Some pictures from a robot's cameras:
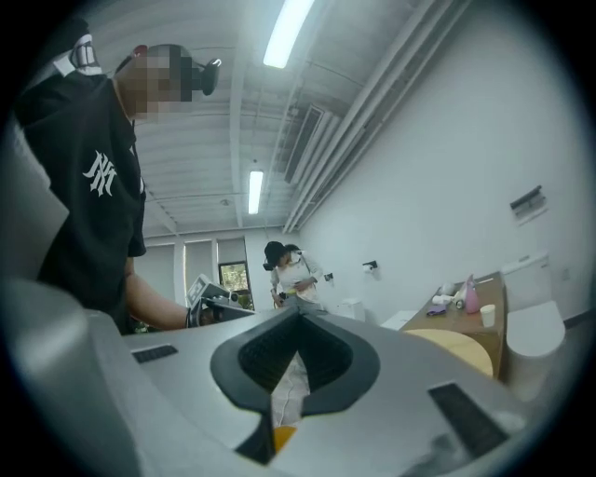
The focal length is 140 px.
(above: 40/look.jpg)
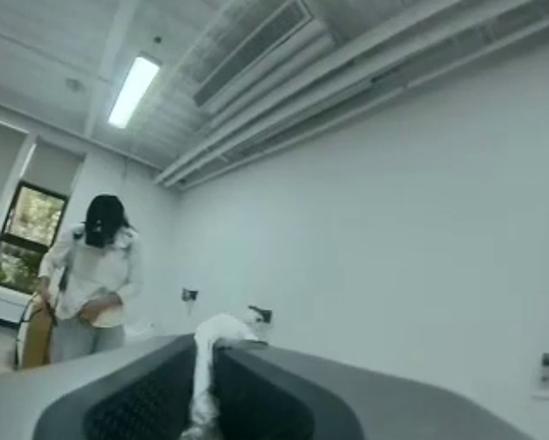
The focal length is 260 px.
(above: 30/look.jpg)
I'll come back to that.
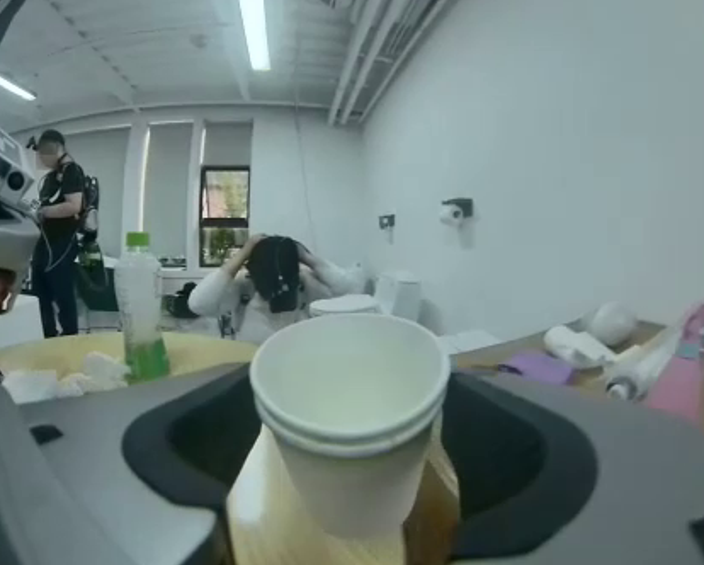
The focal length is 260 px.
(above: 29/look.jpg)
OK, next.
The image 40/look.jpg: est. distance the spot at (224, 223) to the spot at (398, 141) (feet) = 12.1
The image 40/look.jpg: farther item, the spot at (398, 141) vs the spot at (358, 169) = spot at (358, 169)
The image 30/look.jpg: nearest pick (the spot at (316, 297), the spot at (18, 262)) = spot at (316, 297)
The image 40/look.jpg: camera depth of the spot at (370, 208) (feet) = 5.9
